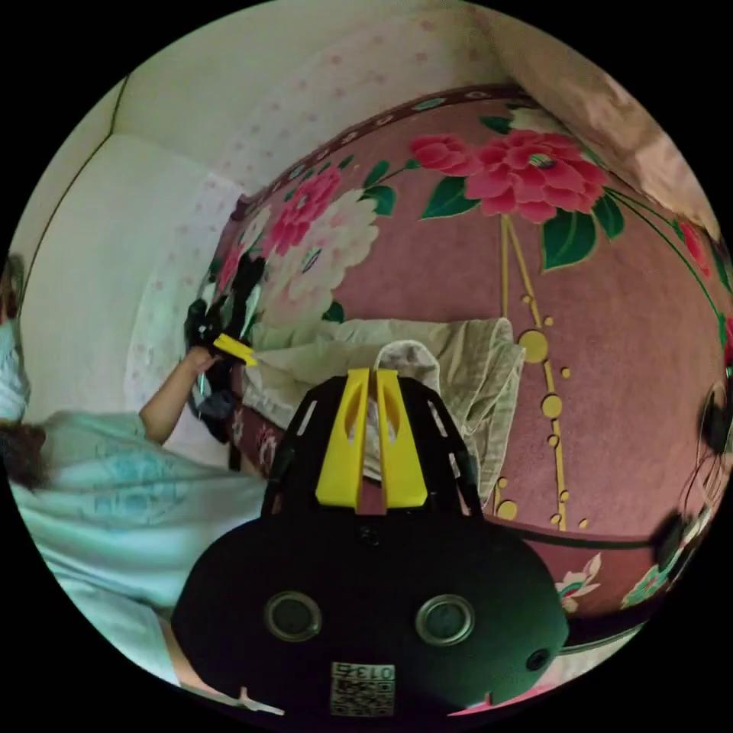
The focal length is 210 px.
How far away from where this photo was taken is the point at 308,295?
0.633 metres

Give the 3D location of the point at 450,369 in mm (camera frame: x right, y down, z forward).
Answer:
(137, -6, 344)

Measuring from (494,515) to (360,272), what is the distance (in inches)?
23.66

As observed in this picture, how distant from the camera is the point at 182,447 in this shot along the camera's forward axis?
1758 mm

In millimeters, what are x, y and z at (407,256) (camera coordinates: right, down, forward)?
(89, -271, 453)

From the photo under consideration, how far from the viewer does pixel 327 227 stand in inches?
26.19

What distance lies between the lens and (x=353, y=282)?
53.3cm

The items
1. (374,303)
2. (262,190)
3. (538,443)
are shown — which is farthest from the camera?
(262,190)

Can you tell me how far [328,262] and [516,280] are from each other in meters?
0.521

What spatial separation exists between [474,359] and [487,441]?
0.426 ft

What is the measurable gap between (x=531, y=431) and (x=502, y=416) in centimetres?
6.9

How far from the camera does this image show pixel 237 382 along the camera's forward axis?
83.6 cm

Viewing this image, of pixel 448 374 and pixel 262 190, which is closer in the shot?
pixel 448 374

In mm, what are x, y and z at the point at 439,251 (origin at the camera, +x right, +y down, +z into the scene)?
(153, -263, 410)

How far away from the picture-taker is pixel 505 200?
0.331 m

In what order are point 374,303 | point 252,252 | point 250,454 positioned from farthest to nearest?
point 252,252 > point 250,454 > point 374,303

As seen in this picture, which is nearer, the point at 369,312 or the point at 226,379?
the point at 369,312

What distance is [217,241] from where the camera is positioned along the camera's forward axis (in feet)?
4.960

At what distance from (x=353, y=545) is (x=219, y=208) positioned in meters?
2.518

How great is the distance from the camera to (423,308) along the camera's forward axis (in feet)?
1.348

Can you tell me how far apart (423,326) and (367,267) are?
9.56 inches

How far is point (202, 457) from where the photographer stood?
201.0 centimetres

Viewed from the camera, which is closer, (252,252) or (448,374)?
(448,374)
